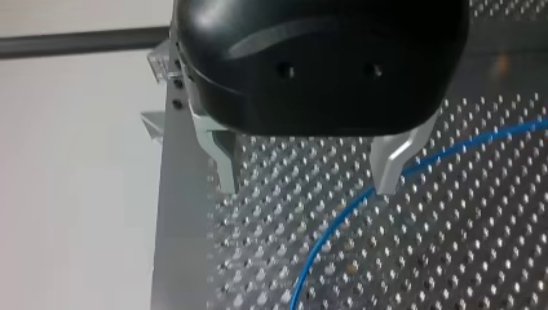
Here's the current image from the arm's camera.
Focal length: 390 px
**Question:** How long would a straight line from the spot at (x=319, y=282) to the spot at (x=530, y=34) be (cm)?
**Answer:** 40.1 centimeters

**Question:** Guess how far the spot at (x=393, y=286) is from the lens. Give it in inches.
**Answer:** 12.9 inches

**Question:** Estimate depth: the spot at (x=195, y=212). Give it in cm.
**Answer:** 36.6 centimeters

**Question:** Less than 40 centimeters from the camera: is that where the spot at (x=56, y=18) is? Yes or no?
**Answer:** no

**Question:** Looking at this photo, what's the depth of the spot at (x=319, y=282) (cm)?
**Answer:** 33.2 centimeters

